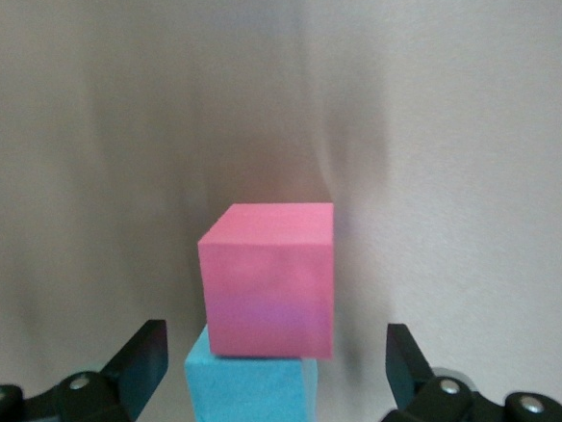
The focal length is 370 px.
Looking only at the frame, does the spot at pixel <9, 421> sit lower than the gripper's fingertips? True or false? True.
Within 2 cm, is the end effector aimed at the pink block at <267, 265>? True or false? False.
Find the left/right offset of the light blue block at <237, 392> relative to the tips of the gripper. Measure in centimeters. 2 left
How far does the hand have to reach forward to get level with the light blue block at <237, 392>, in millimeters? 12
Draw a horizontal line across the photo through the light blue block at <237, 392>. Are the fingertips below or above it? Above.
